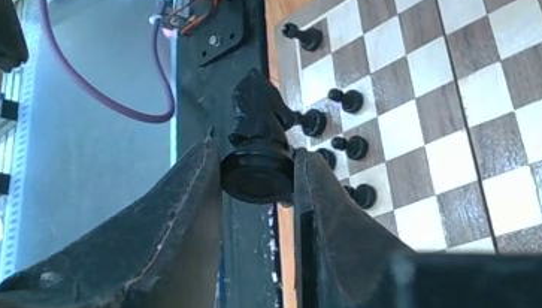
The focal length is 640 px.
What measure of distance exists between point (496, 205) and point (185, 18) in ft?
1.301

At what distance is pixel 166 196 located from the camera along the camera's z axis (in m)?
0.112

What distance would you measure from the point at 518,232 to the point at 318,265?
0.273 meters

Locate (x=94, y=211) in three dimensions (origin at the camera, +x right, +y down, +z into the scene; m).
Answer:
(-0.188, 0.060, 0.702)

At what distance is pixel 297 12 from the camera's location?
48.7 centimetres

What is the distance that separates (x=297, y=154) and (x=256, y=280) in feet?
1.234

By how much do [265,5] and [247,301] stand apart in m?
0.250

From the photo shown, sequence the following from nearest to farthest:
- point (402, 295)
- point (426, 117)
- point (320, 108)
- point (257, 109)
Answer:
point (402, 295) → point (257, 109) → point (426, 117) → point (320, 108)

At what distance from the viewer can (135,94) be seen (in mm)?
693

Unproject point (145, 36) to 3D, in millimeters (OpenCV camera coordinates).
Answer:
(-138, -130, 701)

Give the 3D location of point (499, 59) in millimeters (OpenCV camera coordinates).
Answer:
(128, -53, 352)

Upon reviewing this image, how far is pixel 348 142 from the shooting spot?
0.415 meters

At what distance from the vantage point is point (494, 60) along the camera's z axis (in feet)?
1.161

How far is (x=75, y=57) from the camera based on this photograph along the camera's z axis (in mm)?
830

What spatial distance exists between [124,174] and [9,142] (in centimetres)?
35.3

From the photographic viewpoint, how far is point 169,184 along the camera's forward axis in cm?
11.9

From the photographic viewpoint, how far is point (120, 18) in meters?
0.757

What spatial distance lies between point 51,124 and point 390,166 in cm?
57.1

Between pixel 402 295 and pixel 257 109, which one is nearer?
pixel 402 295

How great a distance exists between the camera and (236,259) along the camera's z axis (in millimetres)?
524

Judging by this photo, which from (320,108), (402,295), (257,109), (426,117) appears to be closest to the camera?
(402,295)

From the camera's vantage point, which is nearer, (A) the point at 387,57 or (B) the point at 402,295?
(B) the point at 402,295

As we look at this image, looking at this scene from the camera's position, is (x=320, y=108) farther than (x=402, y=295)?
Yes
